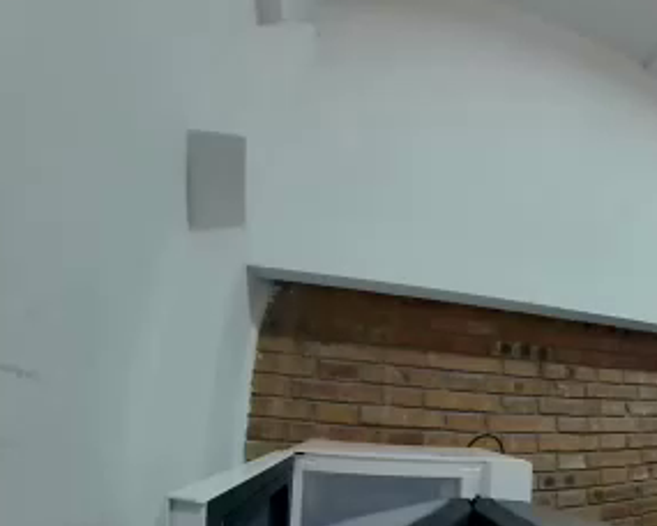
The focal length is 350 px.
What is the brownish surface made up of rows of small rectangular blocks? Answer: It is a brick wall.
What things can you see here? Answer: White walls, brickwork, a grey panel, a white-framed object
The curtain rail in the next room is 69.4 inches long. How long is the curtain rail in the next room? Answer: The curtain rail in the next room is 69.4 inches long.
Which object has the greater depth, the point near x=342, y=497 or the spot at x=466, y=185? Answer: the spot at x=466, y=185
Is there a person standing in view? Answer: No, nobody is visible
